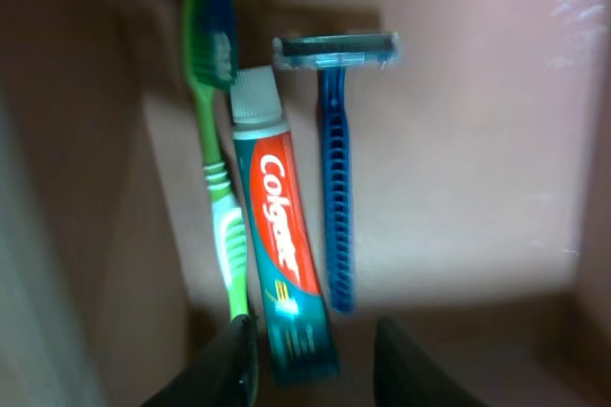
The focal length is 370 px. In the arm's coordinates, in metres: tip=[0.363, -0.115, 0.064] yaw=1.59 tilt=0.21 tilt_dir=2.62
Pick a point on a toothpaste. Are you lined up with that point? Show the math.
Toothpaste: pixel (295, 312)
Where the gripper would land: (288, 246)
Error right in the picture ~ 0.003 m
Error up in the picture ~ -0.034 m
Picture right, in the arm's axes = (cos(yaw), sin(yaw)) = (cos(1.59), sin(1.59)) = (-0.019, 1.000)
Picture up, in the arm's axes = (-sin(yaw), cos(yaw)) = (-1.000, -0.019)
Move = error right * picture right + error up * picture up = 0.003 * (-0.019, 1.000) + (-0.034) * (-1.000, -0.019) = (0.034, 0.004) m
Goal = tip + move = (0.363, -0.115) + (0.034, 0.004) = (0.397, -0.111) m
Distance to move = sqrt(0.034**2 + 0.004**2) = 0.034 m
Lined up (within 0.02 m)? 0.034 >= 0.02, so no
